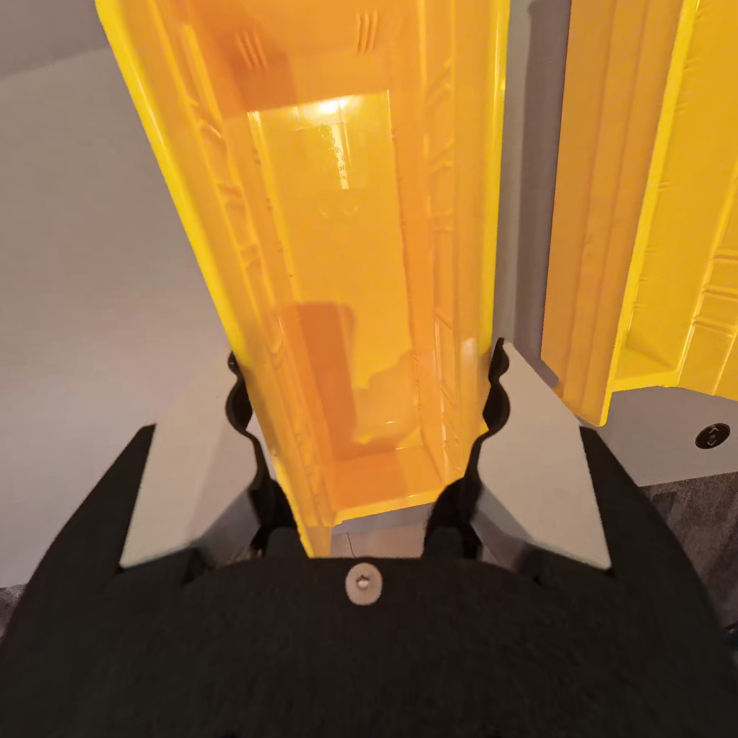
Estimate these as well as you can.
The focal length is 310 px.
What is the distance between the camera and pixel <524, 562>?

About 2.4 in.

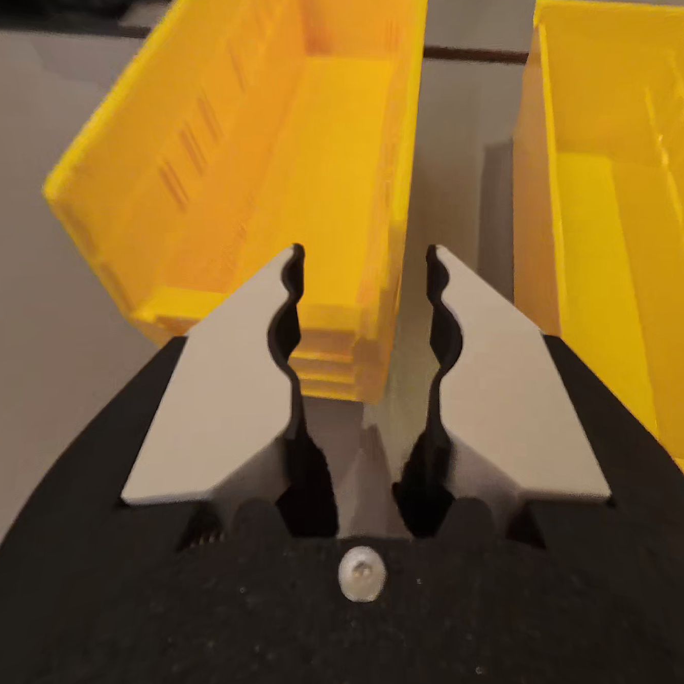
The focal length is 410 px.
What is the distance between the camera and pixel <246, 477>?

About 2.8 in.

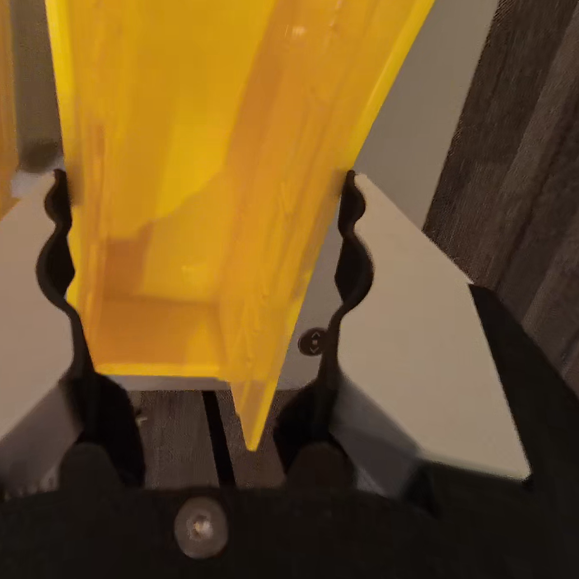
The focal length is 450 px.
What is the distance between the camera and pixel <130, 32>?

About 7.6 in.

